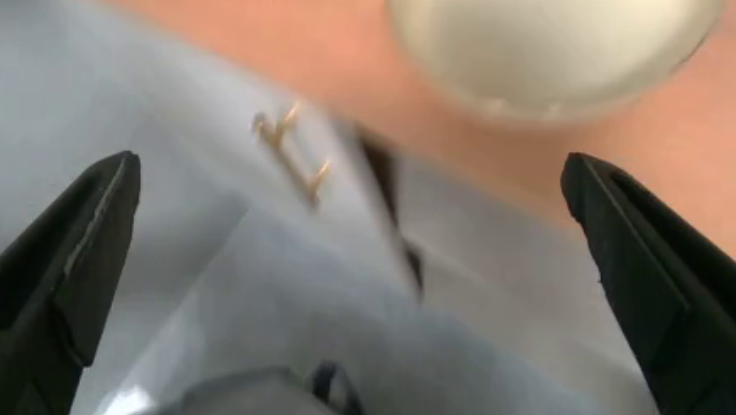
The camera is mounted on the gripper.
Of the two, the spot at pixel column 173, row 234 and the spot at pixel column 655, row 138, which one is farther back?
The spot at pixel column 173, row 234
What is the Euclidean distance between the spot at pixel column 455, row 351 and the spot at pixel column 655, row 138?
About 0.744 metres
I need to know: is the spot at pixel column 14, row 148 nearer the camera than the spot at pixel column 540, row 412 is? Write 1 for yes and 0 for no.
1
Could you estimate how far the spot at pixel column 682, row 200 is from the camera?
About 0.240 metres
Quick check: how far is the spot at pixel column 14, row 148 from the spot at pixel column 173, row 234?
About 0.375 metres
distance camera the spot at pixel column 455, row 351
About 0.947 metres
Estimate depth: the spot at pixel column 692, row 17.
About 0.257 metres
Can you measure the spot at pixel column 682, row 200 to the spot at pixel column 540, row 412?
About 0.740 metres
